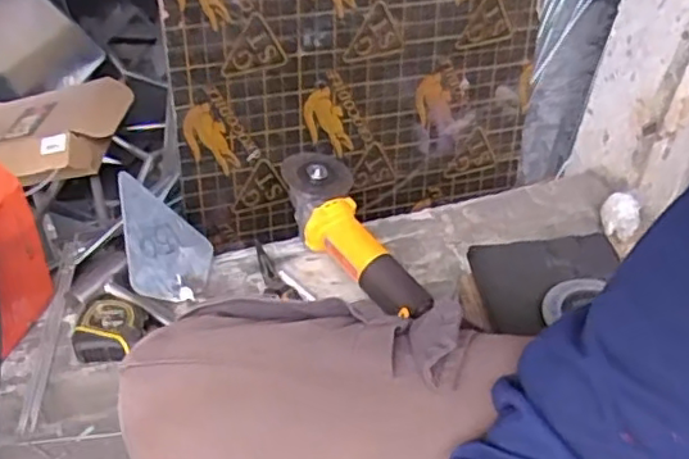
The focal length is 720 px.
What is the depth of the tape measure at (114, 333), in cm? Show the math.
Edge pixels: (72, 330), (147, 329)
Actual size ≈ 8.9 cm
Size in the image = sqrt((147 - 72)^2 + (330 - 329)^2) = 75 px
Depth = focal length * actual size / size in the image = 720 * 8.9 / 75 = 85.4 cm
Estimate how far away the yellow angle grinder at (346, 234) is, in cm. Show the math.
Edge pixels: (299, 153), (407, 318)
Actual size ≈ 25.9 cm
Size in the image = sqrt((407 - 299)^2 + (318 - 153)^2) = 197 px
Depth = focal length * actual size / size in the image = 720 * 25.9 / 197 = 94.7 cm
